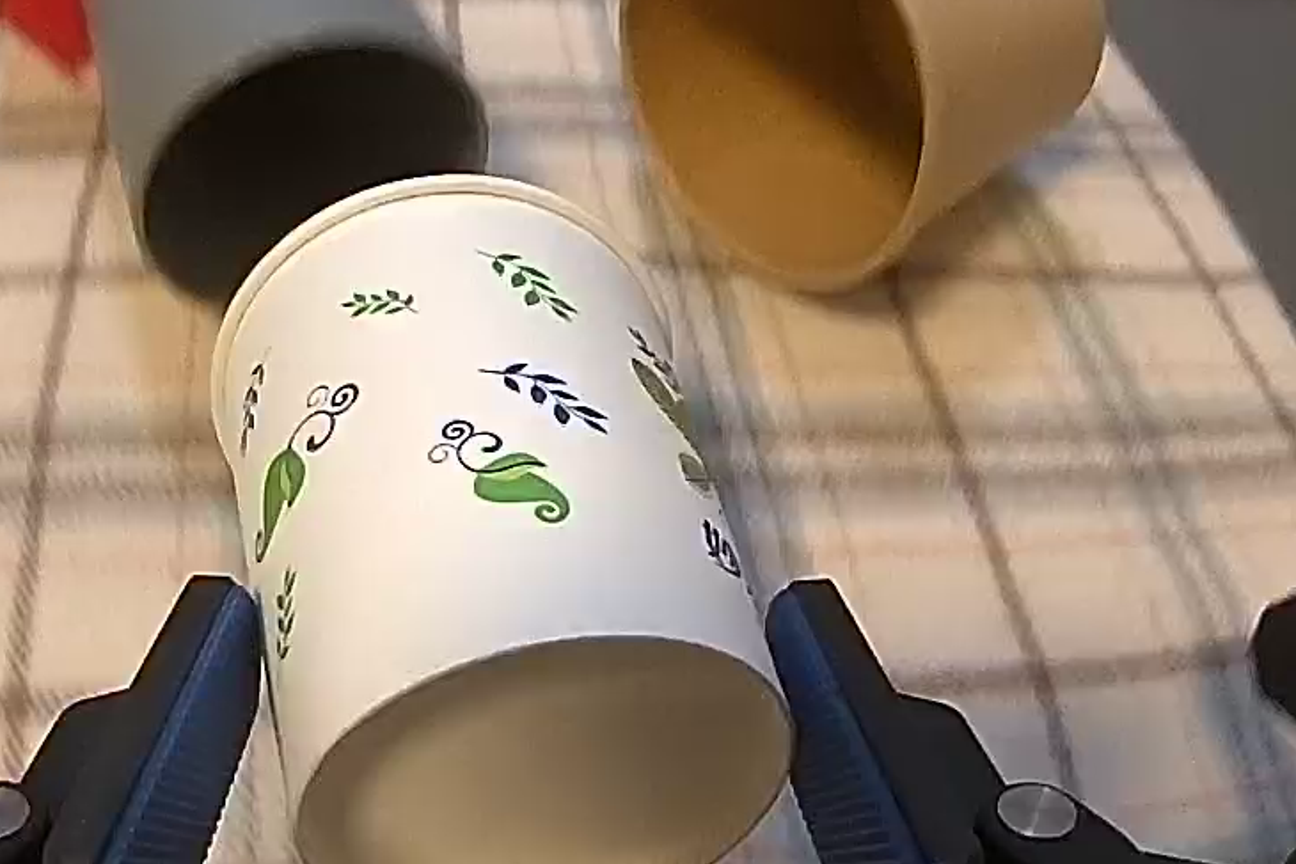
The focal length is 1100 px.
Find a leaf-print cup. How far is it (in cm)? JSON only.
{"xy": [524, 691], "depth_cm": 9.4}
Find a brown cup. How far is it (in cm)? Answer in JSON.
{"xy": [838, 50], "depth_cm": 27.3}
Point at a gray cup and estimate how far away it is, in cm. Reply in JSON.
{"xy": [228, 57], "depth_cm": 17.8}
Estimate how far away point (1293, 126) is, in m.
0.613
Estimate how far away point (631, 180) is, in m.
0.258
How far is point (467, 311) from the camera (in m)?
0.125
